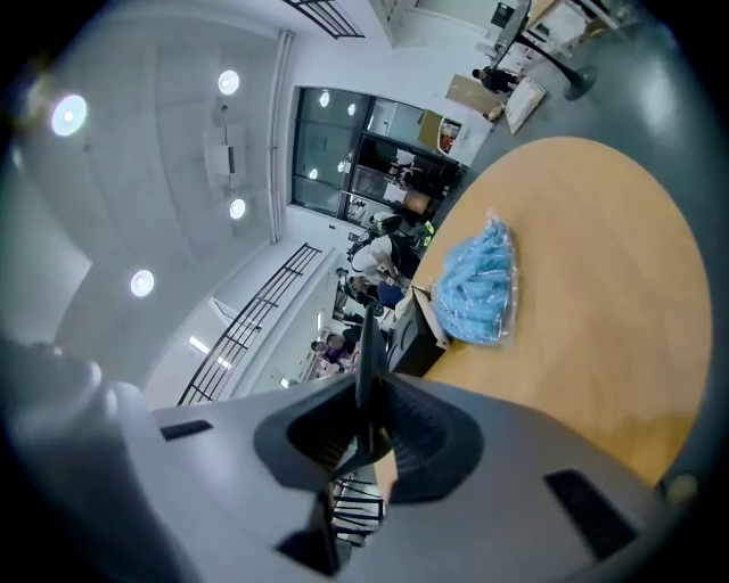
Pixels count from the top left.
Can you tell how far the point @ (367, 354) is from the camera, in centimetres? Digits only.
9.8
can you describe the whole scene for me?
it's a tilted fisheye view of a big indoor space with white walls, round ceiling lights and a grey floor. a round wooden table is on the right with some items on it, and the gripper fills the bottom of the view. several people are in the background near dark-framed windows and a black railing.
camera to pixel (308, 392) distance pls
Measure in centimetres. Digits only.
7.2
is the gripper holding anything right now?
doesn't look like it's holding anything
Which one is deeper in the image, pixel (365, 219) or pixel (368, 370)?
pixel (365, 219)
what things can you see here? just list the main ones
round wooden table, clear bag of blue stuff, dark box, people, ceiling lights, railings, windows
